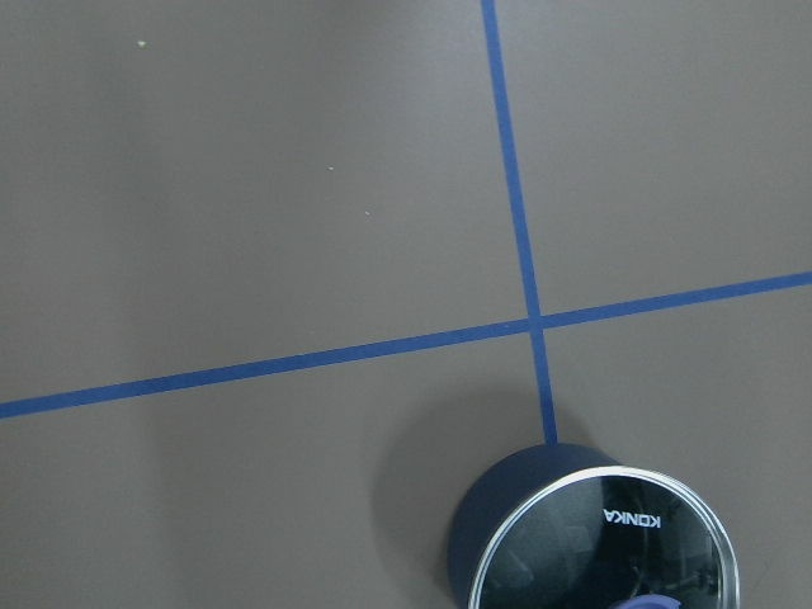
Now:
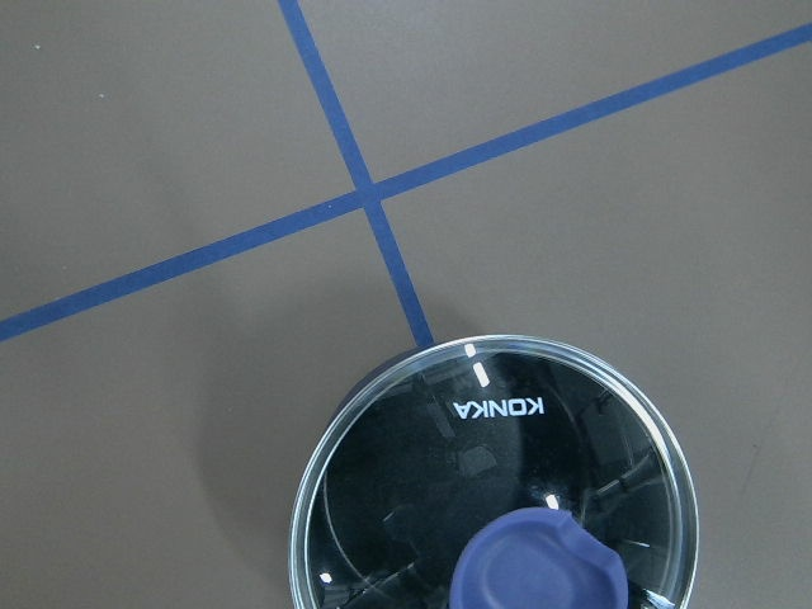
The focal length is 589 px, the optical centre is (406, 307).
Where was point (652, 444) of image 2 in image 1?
[715, 558]
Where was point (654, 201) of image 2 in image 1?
[735, 369]
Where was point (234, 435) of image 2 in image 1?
[402, 480]
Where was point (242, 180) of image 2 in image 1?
[450, 295]
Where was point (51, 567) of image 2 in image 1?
[250, 550]
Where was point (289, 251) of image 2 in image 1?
[471, 353]
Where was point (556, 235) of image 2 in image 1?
[661, 380]
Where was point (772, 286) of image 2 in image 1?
[805, 448]
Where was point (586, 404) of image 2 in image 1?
[674, 519]
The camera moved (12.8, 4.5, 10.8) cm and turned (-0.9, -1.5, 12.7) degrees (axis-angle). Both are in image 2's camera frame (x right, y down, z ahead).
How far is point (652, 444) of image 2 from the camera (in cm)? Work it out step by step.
Same point in image 1: (715, 558)
Lens distortion: small
With the camera's turn undone = (715, 558) rotated by (0.9, 1.5, -12.7) degrees = (780, 475)
Parallax in x = 780 - 652 = 128 px
Pixels from centre = 780 - 406 = 374 px
Depth = (focal length * move right - pixels from centre * move ahead) / parallax = (589 * 12.8 - 374 * 10.8) / 128 = (7539.2 - 4039.2) / 128 = 3500 / 128 = 27.3 cm
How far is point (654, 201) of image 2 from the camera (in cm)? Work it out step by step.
Same point in image 1: (735, 369)
Lens distortion: small
With the camera's turn undone = (735, 369) rotated by (0.9, 1.5, -12.7) degrees = (760, 284)
Parallax in x = 760 - 654 = 106 px
Pixels from centre = 760 - 406 = 354 px
Depth = (focal length * move right - pixels from centre * move ahead) / parallax = (589 * 12.8 - 354 * 10.8) / 106 = (7539.2 - 3823.2) / 106 = 3716 / 106 = 35.1 cm
